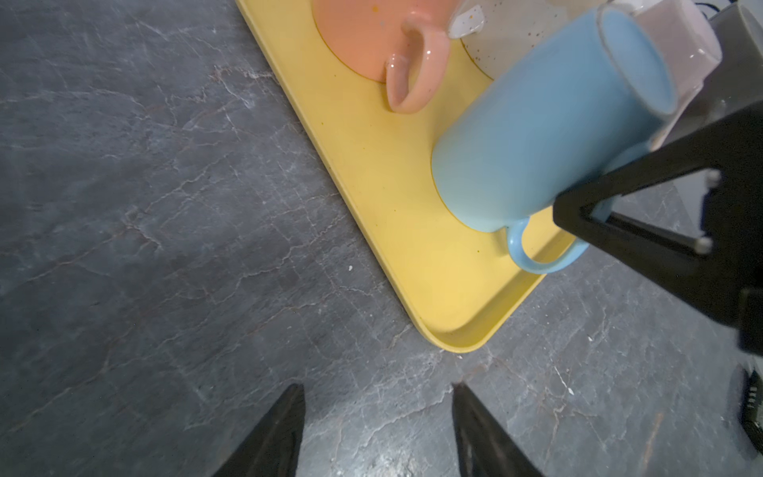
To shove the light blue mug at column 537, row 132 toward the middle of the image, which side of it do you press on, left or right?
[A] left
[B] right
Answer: [B]
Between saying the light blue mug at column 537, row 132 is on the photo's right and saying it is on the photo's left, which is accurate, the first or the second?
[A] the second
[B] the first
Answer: [B]
